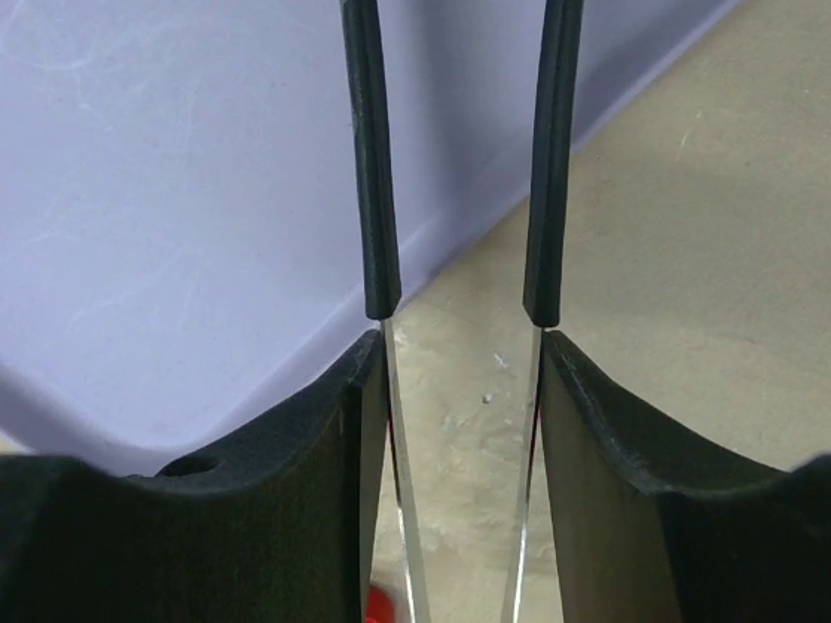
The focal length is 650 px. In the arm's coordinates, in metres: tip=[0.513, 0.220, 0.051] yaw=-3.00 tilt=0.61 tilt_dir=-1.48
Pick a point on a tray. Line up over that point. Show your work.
Tray: pixel (94, 225)
Spot straight below the gripper: (461, 298)
Offset right in the image ≈ -0.095 m
Offset up in the image ≈ 0.024 m
Image right, in the arm's axes = (cos(yaw), sin(yaw)) = (cos(-3.00), sin(-3.00)) = (-0.990, -0.141)
Image up, in the arm's axes = (-sin(yaw), cos(yaw)) = (0.141, -0.990)
Move = offset right × image right + offset up × image up = -0.095 × (-0.990, -0.141) + 0.024 × (0.141, -0.990) = (0.097, -0.010) m
Target = tip + move = (0.513, 0.220) + (0.097, -0.010) = (0.610, 0.210) m
Distance to move = √(0.097² + (-0.010)²) = 0.098 m
Lined up already (within 0.02 m)? 0.098 ≥ 0.02, so no
